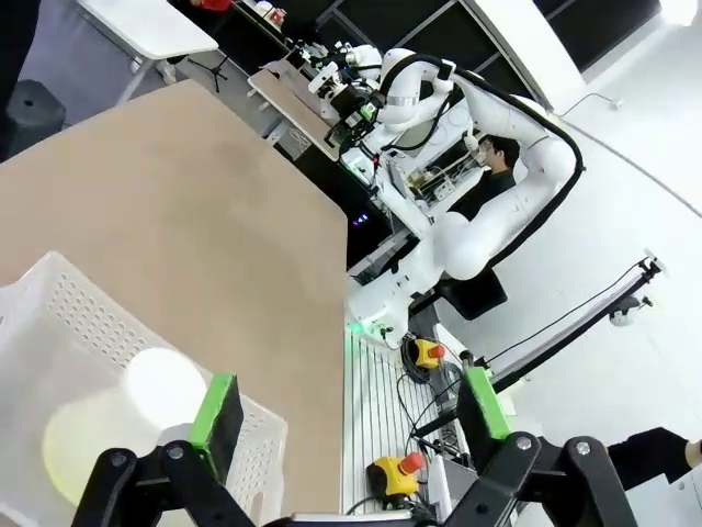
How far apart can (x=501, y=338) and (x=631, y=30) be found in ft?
15.151

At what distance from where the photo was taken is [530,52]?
3965 millimetres

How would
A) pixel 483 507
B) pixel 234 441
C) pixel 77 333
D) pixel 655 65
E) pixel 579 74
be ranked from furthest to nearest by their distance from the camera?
pixel 579 74 > pixel 655 65 > pixel 77 333 > pixel 234 441 > pixel 483 507

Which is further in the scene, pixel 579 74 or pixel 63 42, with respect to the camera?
pixel 579 74

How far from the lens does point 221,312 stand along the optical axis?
52.0cm

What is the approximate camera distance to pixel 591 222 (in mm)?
3103

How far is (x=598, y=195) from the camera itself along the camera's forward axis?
3193mm

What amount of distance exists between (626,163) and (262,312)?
12.861 ft

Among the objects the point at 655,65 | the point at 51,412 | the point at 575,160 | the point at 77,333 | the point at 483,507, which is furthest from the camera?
the point at 655,65

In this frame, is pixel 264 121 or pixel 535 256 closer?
pixel 535 256

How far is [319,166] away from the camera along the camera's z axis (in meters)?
2.328

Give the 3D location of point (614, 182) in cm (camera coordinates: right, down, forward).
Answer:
(251.6, -82.9, 309.9)

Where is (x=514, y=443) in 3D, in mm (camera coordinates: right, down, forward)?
(46, 47, 95)

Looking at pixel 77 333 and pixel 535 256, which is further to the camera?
pixel 535 256

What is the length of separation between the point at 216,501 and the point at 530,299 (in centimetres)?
353.2

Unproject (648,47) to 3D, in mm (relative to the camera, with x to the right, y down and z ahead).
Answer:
(3941, -2921, 3501)

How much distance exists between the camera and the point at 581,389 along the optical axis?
2299 mm

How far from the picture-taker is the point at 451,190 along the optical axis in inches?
193.79

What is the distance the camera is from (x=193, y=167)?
680 mm

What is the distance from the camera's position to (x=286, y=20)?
3.643 m

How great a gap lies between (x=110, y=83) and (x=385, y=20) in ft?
10.648

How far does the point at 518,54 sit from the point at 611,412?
404.9 centimetres

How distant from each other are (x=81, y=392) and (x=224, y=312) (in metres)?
0.246
